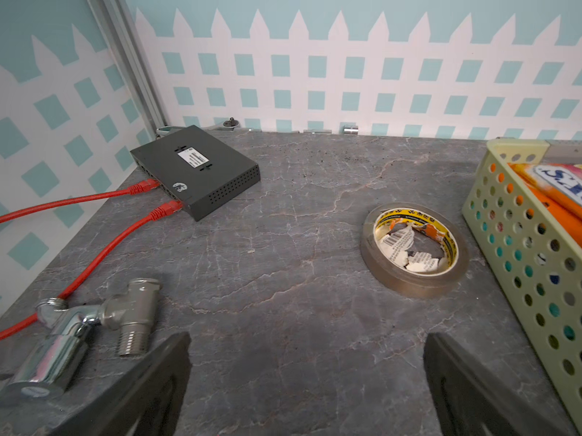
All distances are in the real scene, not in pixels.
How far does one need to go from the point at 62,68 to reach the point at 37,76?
34mm

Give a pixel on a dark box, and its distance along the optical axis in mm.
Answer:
(197,170), 315 mm

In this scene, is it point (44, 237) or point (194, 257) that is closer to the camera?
point (194, 257)

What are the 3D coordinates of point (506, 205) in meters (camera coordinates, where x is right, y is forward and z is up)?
(0.191, 0.206, 0.010)

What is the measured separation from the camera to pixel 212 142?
361 mm

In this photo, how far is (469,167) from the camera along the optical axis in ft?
1.126

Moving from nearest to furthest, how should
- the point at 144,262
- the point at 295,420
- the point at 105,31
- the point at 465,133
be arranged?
the point at 295,420 < the point at 144,262 < the point at 105,31 < the point at 465,133

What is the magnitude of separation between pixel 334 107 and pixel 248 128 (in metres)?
0.160

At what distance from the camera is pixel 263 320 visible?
21.1cm

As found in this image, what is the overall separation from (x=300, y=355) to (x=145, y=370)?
13.8 cm

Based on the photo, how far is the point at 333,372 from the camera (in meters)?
0.183

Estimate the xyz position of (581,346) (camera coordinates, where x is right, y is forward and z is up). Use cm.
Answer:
(18.2, 14.5, -7.5)

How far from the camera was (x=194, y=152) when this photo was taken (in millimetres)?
342

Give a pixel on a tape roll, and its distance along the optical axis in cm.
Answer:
(414, 249), 25.0 cm

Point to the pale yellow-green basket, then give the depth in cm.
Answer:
(541, 287), 17.7 cm

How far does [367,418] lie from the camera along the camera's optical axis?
16.4 centimetres

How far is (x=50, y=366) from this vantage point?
0.578 ft

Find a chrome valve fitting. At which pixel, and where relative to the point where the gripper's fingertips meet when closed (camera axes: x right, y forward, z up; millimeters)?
(76,331), offset (-164, 96, -31)

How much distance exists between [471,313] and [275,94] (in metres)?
0.403

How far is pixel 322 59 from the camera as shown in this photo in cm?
38.3

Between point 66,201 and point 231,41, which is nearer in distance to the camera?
point 66,201
